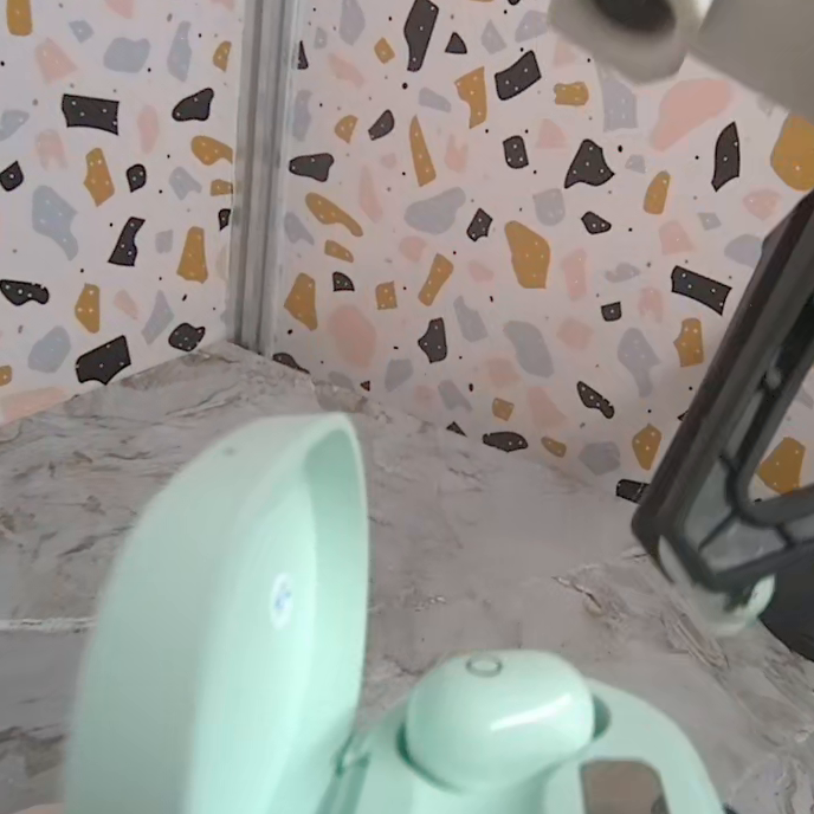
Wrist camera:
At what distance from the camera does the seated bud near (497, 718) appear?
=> I'd estimate 85 millimetres.
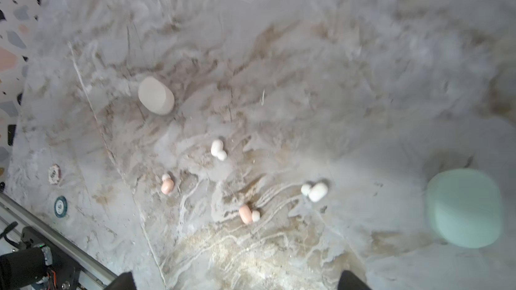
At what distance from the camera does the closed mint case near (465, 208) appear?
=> I'd estimate 166 millimetres.
